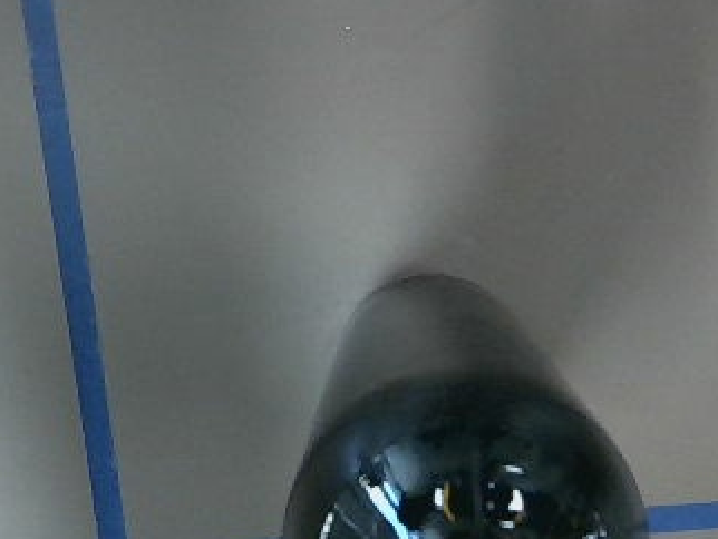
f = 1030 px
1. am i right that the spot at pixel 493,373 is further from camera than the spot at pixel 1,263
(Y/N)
N
